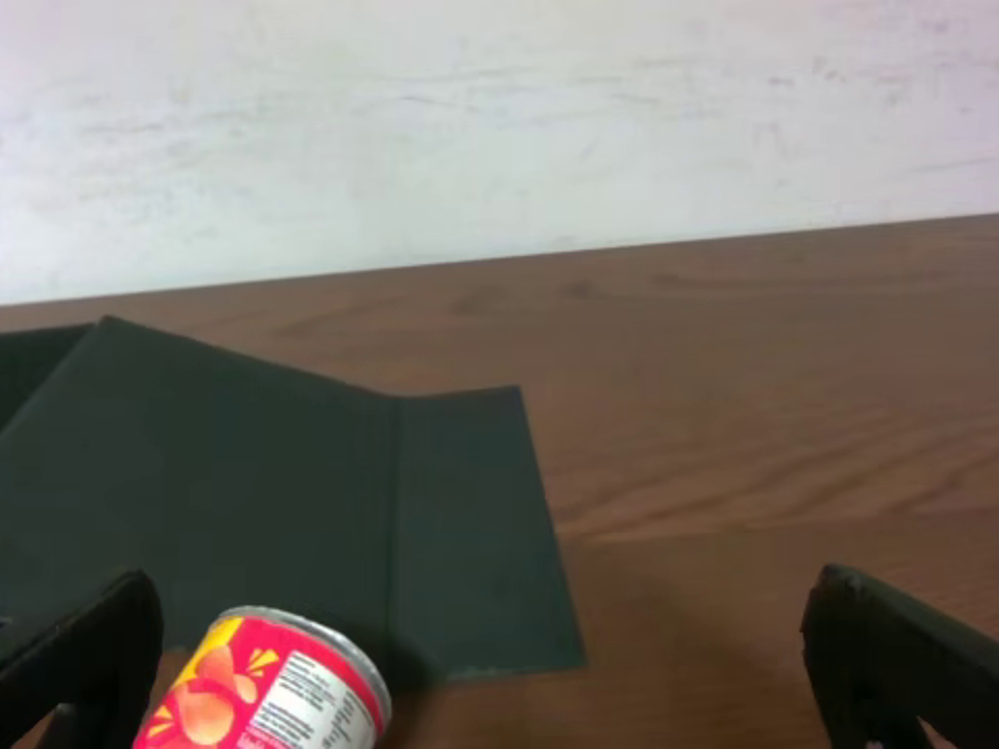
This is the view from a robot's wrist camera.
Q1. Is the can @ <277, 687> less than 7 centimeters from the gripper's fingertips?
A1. No.

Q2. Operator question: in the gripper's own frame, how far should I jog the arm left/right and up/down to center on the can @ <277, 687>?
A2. 5.6 centimeters left and 9.1 centimeters down.

